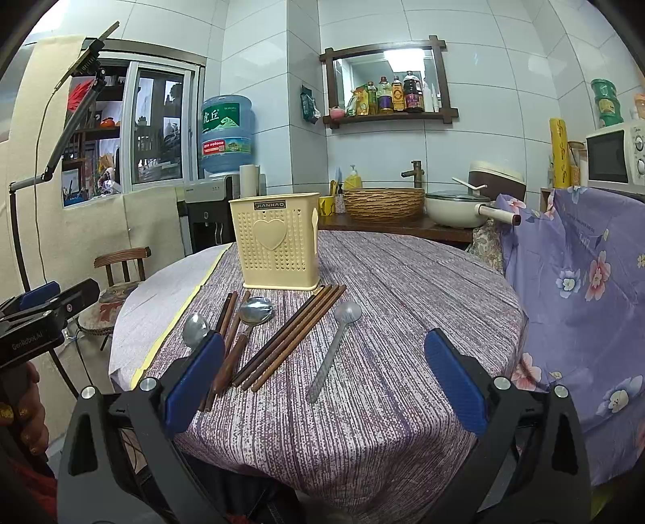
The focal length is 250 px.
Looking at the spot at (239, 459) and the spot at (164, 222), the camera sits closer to the spot at (239, 459).
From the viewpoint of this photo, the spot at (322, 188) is 55 in away.
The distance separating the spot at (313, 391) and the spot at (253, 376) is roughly 2 in.
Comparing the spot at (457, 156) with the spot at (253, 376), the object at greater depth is the spot at (457, 156).
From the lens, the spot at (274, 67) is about 38 in away.
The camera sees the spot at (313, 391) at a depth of 8 in.
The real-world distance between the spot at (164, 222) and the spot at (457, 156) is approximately 60 in.
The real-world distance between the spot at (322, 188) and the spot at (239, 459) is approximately 55 in.
